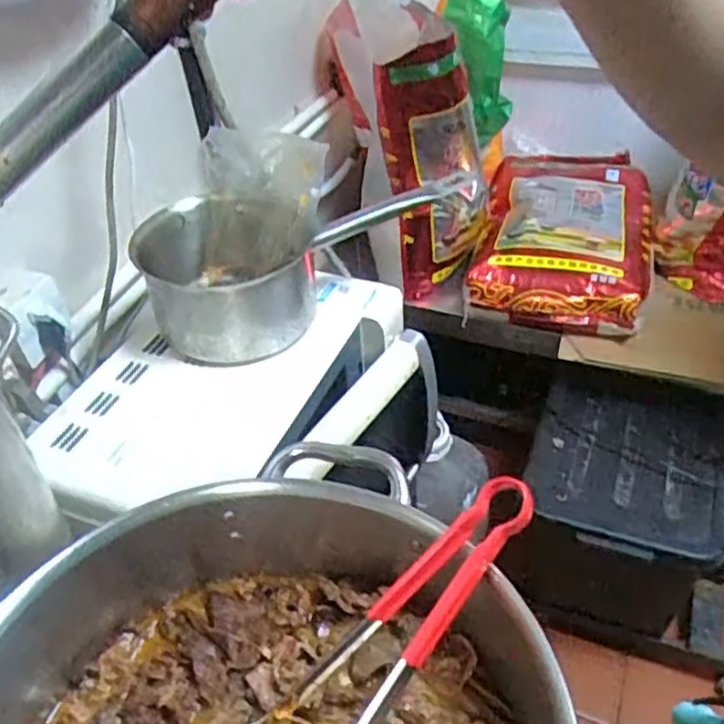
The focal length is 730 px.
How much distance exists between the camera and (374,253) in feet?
5.283

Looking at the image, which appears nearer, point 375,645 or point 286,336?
point 375,645

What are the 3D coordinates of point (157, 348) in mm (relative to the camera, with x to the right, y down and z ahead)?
(-251, -16, 893)

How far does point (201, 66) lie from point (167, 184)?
0.242 meters

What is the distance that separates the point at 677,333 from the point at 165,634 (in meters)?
1.193

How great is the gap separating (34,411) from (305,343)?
34.0 cm

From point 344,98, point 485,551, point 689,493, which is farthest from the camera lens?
point 344,98

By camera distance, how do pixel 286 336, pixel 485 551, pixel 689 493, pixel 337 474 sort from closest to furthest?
1. pixel 485 551
2. pixel 337 474
3. pixel 286 336
4. pixel 689 493

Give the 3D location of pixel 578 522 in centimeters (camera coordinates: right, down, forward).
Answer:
(38.0, 28.1, 127.9)

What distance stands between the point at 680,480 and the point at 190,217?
99.0cm

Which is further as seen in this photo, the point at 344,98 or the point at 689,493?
the point at 344,98

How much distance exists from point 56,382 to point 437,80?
89.1cm

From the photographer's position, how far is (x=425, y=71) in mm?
1397

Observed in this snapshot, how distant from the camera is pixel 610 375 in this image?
1475mm

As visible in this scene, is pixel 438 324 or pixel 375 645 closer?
pixel 375 645

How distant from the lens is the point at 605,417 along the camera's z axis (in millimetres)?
1542

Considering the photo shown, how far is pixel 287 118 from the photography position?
5.087 ft

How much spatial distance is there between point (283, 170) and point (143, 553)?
1.575 ft

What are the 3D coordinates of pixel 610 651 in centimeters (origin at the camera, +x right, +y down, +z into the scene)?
(50.7, 59.1, 148.8)

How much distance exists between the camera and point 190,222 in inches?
36.90

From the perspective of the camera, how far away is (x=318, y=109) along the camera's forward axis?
5.479 feet

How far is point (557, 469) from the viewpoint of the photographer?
1370 millimetres

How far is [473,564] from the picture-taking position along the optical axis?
1.573 ft
